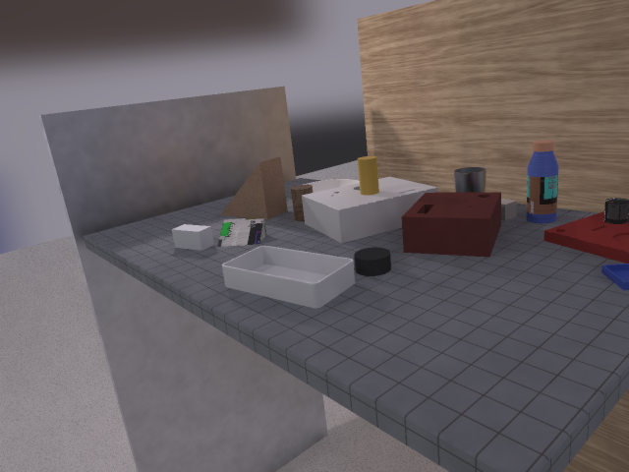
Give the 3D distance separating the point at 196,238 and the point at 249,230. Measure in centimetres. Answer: 9.3 cm.
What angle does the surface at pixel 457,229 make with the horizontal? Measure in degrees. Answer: 90°.
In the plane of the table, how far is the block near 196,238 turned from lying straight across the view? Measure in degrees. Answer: 31°.
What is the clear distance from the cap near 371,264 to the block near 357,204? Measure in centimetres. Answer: 10.6 cm.
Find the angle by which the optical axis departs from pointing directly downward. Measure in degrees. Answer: 72°.
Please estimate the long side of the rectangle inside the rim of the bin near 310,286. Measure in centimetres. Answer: 16.0 cm.
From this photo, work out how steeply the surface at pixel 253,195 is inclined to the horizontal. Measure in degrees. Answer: 90°.
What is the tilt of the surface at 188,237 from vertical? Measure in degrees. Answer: 0°.
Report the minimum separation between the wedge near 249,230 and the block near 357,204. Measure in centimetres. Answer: 8.0 cm.
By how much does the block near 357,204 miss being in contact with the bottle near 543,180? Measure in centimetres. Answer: 14.3 cm.
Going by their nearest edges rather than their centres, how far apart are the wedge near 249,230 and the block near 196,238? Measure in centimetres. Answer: 1.0 cm.
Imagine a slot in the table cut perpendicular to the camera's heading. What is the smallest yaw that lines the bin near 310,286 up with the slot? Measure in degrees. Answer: 37°.
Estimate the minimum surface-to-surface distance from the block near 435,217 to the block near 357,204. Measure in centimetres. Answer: 1.1 cm.
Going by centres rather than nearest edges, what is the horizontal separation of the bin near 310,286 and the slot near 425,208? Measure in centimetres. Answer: 23.3 cm.
